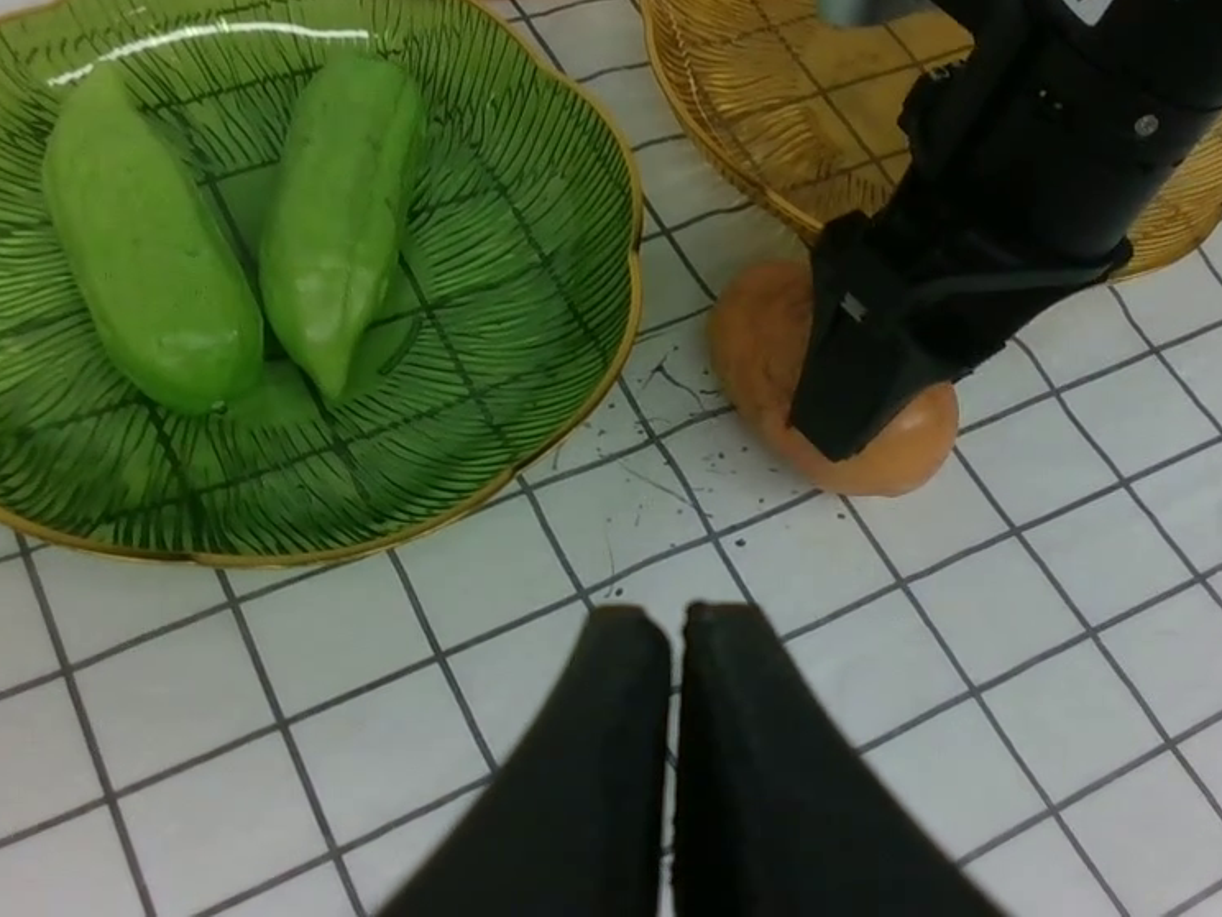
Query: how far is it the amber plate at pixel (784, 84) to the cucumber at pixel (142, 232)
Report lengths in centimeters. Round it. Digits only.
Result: 27
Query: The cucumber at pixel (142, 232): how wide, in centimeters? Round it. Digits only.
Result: 4
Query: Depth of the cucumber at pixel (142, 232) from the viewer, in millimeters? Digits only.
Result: 451
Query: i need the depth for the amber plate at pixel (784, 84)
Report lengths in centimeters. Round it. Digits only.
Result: 60
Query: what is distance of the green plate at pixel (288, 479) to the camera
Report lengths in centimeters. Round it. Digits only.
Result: 46
